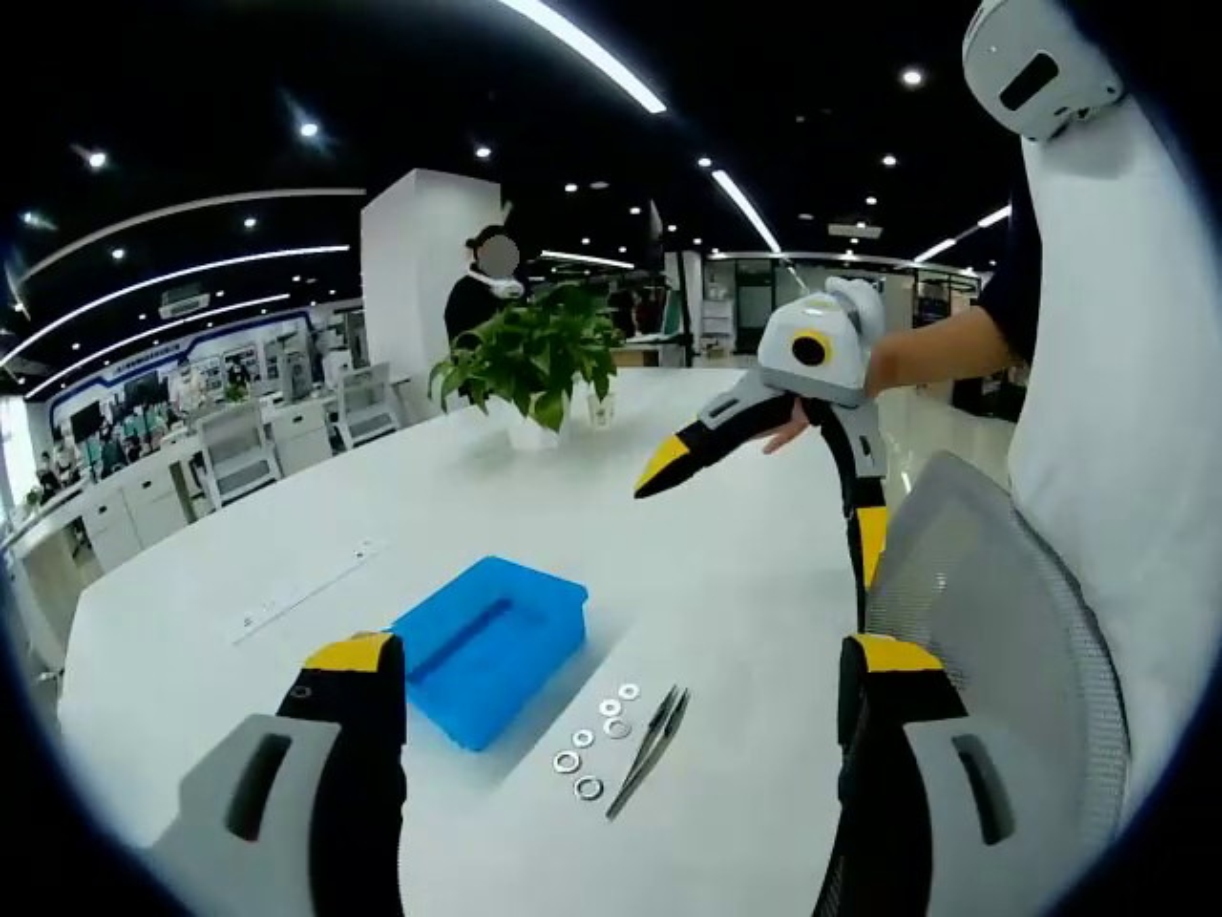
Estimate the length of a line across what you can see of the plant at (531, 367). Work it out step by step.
Real size: about 31.5 cm
Edges: (477, 404), (607, 317)
Apparent size = sqrt((607 - 477)^2 + (404 - 317)^2) = 156 px
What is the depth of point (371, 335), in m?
3.169
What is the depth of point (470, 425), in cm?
112.3
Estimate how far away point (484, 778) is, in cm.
19.7
